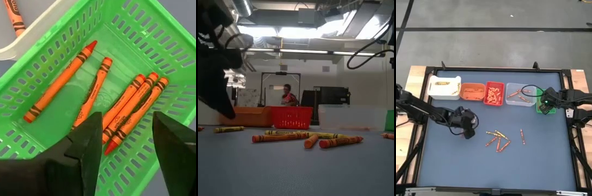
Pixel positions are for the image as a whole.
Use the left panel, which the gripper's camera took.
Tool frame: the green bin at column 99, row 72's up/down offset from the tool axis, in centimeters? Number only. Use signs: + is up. +0.9
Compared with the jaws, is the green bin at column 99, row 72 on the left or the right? left
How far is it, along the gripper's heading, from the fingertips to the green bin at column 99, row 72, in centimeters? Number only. 7.5
